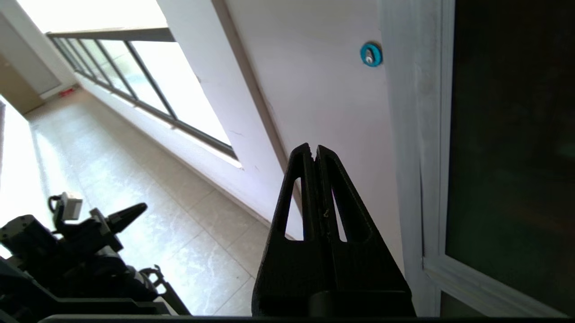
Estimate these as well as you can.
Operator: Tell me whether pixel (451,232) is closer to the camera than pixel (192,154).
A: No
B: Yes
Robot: B: Yes
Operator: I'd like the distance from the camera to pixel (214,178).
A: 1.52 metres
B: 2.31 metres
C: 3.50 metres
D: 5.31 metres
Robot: B: 2.31 metres
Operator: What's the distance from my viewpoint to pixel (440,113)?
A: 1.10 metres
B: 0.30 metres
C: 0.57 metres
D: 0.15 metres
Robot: B: 0.30 metres
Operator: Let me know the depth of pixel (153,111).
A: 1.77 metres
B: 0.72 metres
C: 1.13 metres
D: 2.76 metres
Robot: D: 2.76 metres
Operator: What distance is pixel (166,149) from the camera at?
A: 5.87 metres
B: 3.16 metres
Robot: B: 3.16 metres
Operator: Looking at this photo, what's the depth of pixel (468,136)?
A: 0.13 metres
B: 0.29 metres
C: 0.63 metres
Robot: B: 0.29 metres
